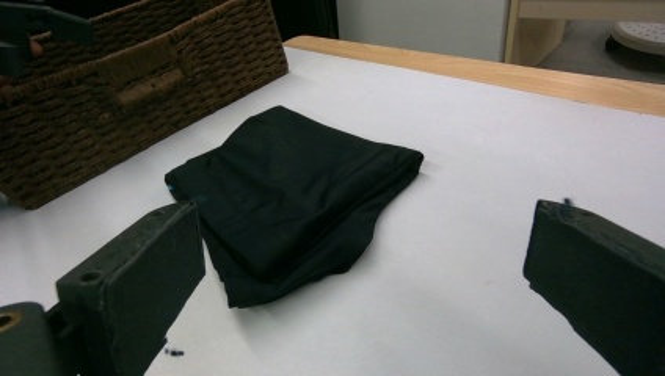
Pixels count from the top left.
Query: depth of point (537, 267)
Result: 0.08 m
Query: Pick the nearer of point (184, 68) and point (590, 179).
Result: point (590, 179)
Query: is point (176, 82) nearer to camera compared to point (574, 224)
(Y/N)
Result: N
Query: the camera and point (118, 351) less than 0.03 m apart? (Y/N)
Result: N
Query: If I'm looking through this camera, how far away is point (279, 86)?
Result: 0.48 m
